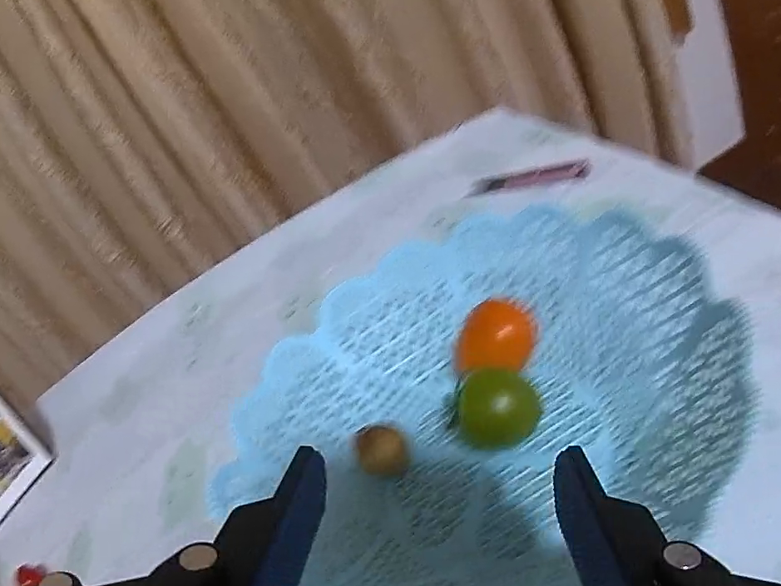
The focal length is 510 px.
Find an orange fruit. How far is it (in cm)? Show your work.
Location: (497, 335)
Opposite edges: (458, 336), (537, 333)
Size in pixels = √((537 − 458)² + (336 − 333)²) = 79 px
Actual size ≈ 3.7 cm
Depth = focal length × actual size / size in pixels = 510 × 3.7 / 79 = 23.9 cm
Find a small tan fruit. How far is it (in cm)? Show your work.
Location: (381, 449)
Opposite edges: (353, 450), (410, 450)
Size in pixels = 410 − 353 = 57 px
Actual size ≈ 2.6 cm
Depth = focal length × actual size / size in pixels = 510 × 2.6 / 57 = 23.3 cm
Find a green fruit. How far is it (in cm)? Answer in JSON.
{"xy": [497, 407], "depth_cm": 19.8}
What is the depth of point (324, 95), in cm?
83.9
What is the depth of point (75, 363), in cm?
81.7
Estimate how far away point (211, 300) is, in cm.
47.2
